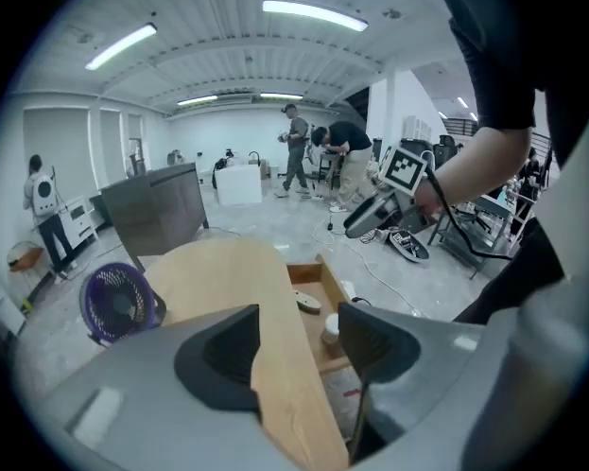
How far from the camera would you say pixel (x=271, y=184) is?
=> 3735 millimetres.
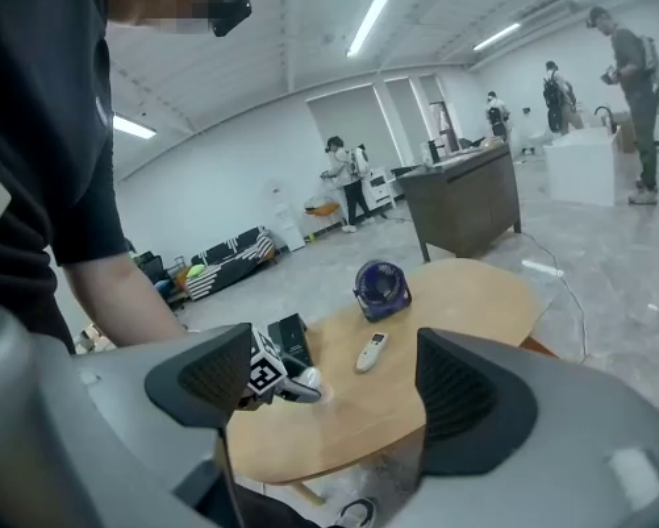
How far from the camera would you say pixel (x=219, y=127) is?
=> 2775 millimetres.
